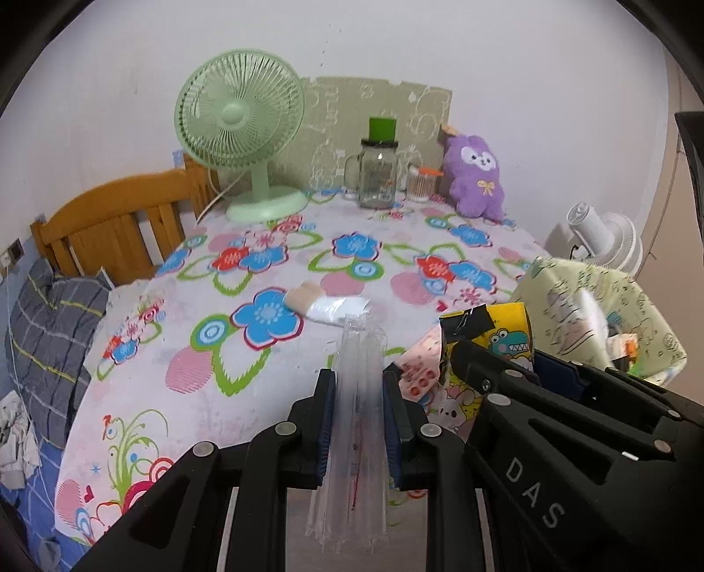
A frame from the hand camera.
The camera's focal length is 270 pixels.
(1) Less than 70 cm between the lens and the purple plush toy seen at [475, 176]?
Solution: Yes.
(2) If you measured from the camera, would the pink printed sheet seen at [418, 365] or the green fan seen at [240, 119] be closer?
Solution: pink printed sheet
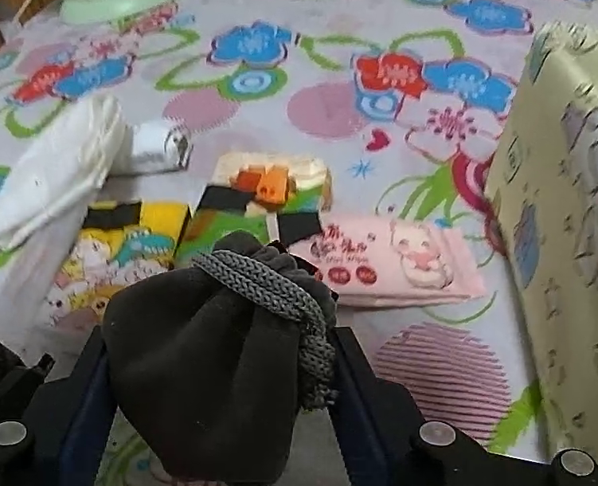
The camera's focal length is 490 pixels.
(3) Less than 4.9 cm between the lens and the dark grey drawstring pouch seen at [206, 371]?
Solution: No.
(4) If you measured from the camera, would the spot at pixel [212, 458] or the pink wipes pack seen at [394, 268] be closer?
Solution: spot at pixel [212, 458]
